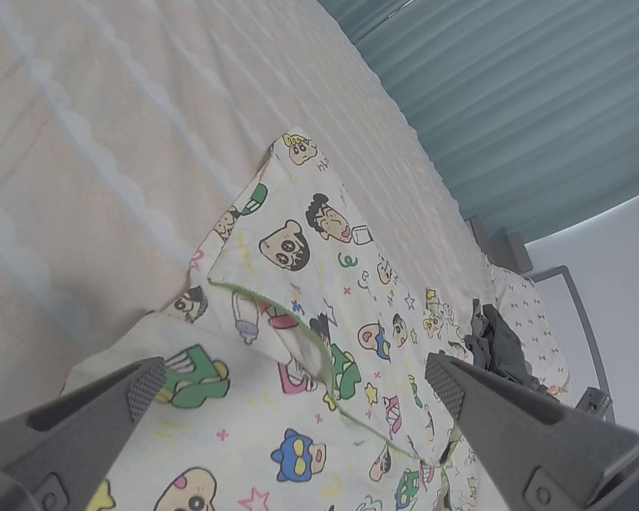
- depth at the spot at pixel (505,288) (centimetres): 127.5
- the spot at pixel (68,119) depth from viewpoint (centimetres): 12.0
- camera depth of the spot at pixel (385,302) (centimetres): 35.6
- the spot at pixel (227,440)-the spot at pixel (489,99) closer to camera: spot at pixel (227,440)
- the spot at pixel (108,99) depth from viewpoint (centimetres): 14.4
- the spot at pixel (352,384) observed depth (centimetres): 24.3
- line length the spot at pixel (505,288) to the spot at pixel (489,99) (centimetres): 94.2
